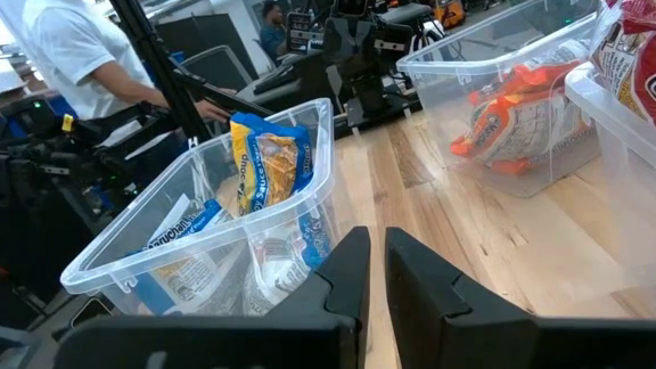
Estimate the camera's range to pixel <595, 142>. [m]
0.374
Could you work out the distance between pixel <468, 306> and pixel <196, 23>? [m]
4.873
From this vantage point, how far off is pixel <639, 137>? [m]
0.138
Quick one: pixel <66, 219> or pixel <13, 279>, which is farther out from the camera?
pixel <66, 219>
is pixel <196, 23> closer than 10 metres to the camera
Yes
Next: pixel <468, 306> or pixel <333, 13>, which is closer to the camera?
pixel <468, 306>
